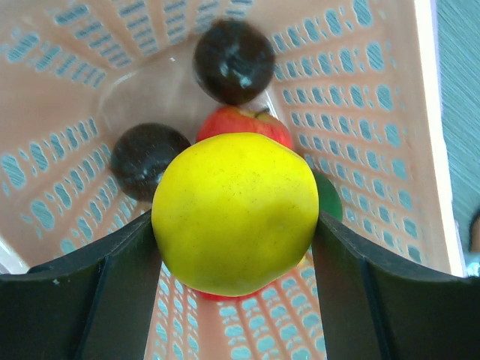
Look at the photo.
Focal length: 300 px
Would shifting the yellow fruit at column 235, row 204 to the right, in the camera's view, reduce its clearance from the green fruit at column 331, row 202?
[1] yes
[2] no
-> [1]
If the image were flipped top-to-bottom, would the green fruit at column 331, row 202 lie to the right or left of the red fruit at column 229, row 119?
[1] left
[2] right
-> [2]
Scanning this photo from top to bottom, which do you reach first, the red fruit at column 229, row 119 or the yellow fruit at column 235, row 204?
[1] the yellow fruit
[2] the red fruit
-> [2]
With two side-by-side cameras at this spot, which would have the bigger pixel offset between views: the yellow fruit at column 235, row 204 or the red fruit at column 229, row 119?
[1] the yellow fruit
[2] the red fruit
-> [1]
